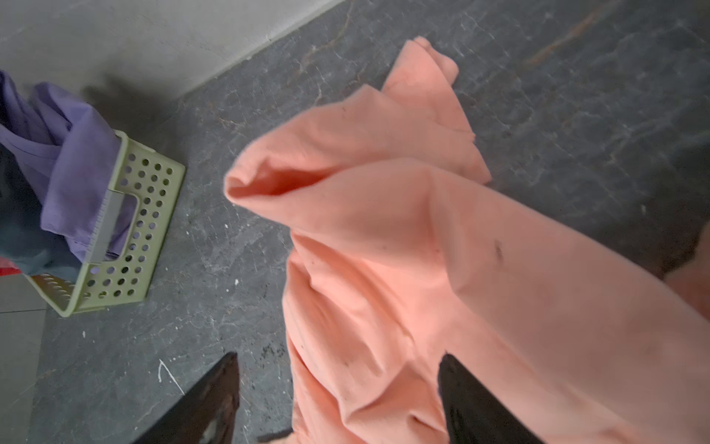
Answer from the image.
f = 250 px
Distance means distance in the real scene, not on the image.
how far the point at 478,113 from the point at 112,386 -> approximately 560 millimeters
how far the pale green basket seen at 154,215 from the point at 211,81 -> approximately 206 millimeters
how far the point at 230,377 from the point at 381,337 -> approximately 150 millimeters
how far the point at 392,375 from the point at 348,272 -> approximately 85 millimeters
